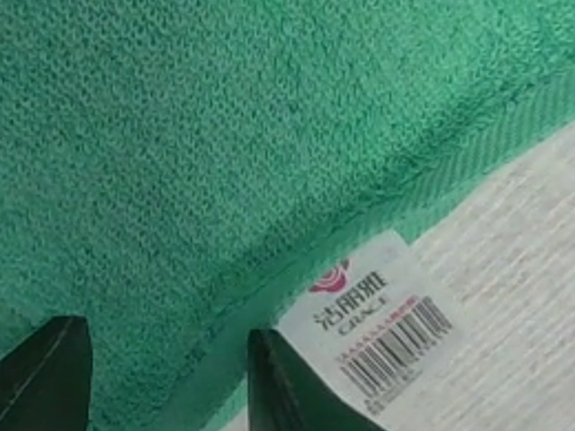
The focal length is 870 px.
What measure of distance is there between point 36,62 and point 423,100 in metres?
0.065

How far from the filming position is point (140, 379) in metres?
0.158

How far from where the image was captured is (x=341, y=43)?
14.2 cm

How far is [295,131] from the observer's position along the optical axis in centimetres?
14.6

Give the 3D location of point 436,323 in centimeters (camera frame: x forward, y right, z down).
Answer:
(18.0, 3.0, 2.2)

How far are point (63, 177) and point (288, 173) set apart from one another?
0.038 metres

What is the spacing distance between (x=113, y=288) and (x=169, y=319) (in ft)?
0.040

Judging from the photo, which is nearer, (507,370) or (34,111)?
(34,111)

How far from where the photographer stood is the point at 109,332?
5.98 inches

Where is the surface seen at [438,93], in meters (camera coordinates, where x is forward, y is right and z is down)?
(0.152, 0.025, -0.021)

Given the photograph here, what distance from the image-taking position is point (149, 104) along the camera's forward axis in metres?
0.137

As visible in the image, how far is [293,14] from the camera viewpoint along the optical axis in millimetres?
137

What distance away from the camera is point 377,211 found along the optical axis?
15.8 centimetres

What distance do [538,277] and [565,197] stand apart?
0.058ft

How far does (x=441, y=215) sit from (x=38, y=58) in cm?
7.8

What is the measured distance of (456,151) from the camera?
0.516 ft

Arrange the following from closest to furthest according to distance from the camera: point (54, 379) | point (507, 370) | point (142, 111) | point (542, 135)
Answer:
point (54, 379) < point (142, 111) < point (542, 135) < point (507, 370)

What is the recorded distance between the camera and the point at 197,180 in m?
0.145

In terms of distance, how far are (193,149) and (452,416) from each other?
0.298 feet

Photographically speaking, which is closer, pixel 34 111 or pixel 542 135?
pixel 34 111

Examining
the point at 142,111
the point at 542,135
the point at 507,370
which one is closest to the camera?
the point at 142,111

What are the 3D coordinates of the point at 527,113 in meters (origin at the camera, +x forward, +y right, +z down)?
(0.157, 0.041, -0.018)

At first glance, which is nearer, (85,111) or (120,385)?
(85,111)
